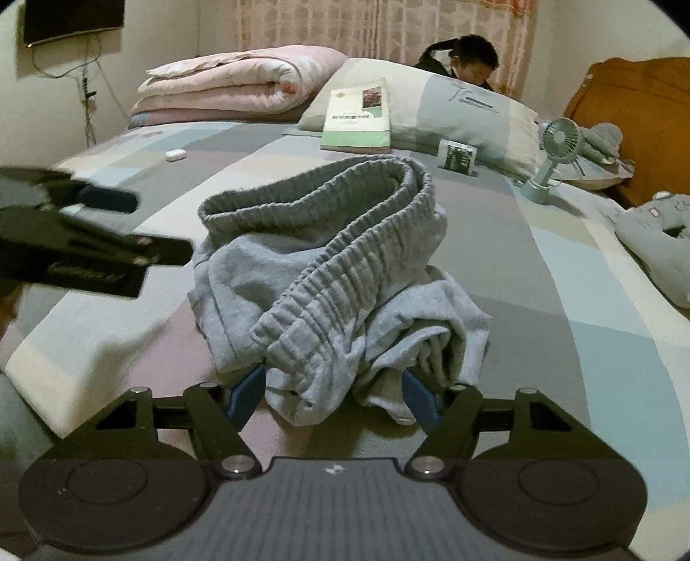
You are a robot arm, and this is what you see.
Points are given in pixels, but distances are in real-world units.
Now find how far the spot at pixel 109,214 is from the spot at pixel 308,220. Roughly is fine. 0.44 meters
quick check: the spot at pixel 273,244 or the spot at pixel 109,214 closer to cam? the spot at pixel 273,244
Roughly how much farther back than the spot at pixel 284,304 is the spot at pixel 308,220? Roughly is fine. 0.07 meters
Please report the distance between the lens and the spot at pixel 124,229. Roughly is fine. 0.41 meters
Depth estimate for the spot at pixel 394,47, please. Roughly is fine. 1.81 meters
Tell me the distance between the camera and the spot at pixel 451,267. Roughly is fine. 0.37 meters
